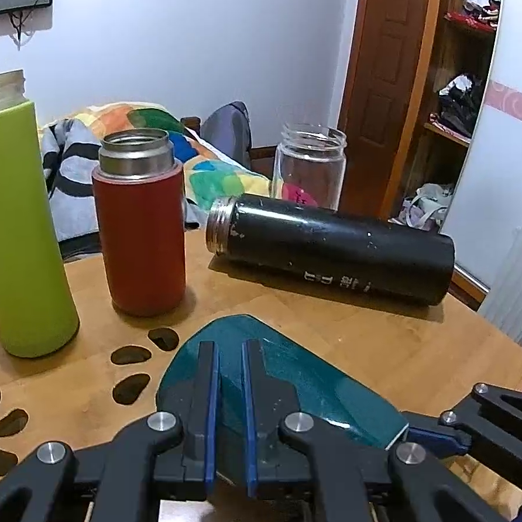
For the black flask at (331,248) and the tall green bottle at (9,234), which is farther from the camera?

The black flask

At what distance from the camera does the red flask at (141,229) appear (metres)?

Roughly 0.222 m

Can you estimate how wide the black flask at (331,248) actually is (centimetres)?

Roughly 6.1 cm

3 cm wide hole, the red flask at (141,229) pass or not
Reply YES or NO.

NO

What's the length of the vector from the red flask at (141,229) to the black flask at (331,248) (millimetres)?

Roughly 145 mm

